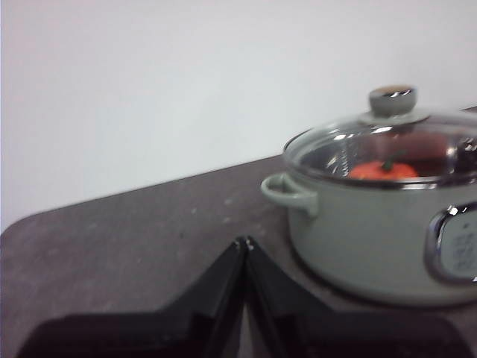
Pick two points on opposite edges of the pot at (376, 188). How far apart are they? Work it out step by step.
Physical span ≈ 20.0 cm
Opposite edges: (369, 98), (369, 298)
Span in pixels = 298 - 98 = 200 px
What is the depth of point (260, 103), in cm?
81.7
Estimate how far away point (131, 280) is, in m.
0.46
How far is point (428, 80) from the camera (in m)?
0.91
